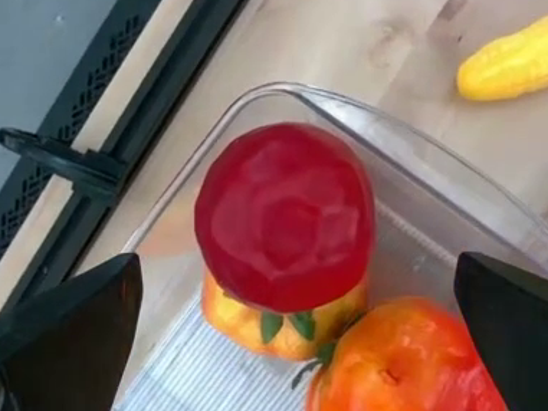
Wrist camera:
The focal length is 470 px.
Operator: How far does the spot at pixel (507,56) lie from the point of view of this shot? Reply in plain English.
Robot: The camera is separated from the spot at pixel (507,56) by 8.8 inches.
Operator: closer one? the red tomato at (284,216) / the spot at pixel (33,45)
Reply in plain English.
Robot: Weighing the red tomato at (284,216) against the spot at pixel (33,45) for camera distance, the nearer is the red tomato at (284,216).
Operator: please estimate depth for the spot at pixel (366,124)
Reply in plain English.
Robot: The spot at pixel (366,124) lies at roughly 6.5 inches from the camera.
Operator: Need the farther of the spot at pixel (377,51) and the spot at pixel (127,295) from the camera. Reply in plain English.
Robot: Measured from the camera, the farther of the spot at pixel (377,51) and the spot at pixel (127,295) is the spot at pixel (377,51).
